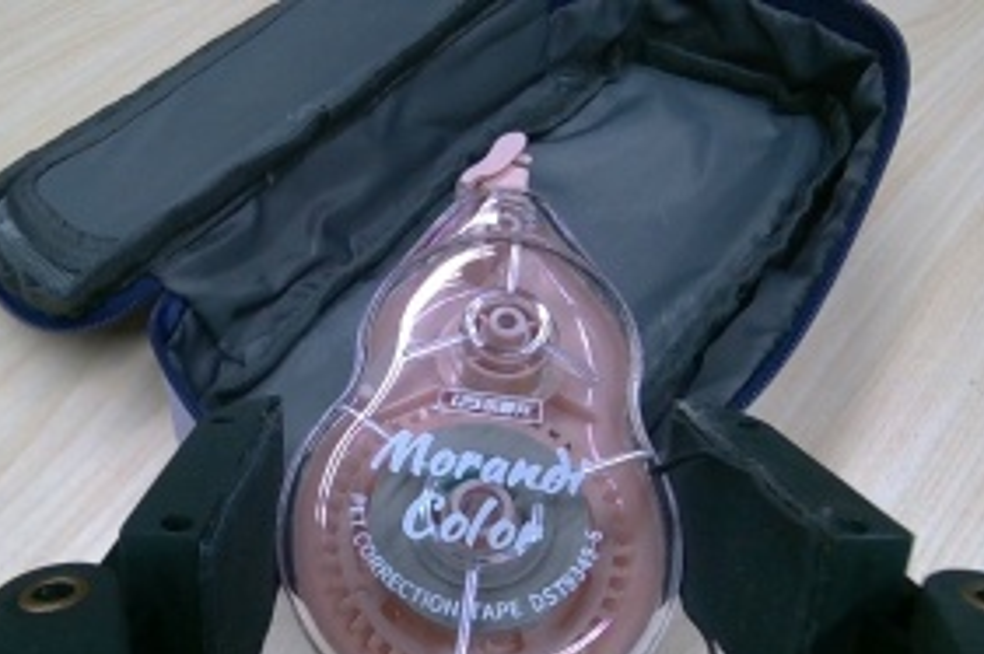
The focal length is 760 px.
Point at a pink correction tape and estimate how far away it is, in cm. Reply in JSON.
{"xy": [477, 554], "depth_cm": 8.4}
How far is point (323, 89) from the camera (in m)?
0.22
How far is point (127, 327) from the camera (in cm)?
23.4
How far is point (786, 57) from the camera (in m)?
0.23
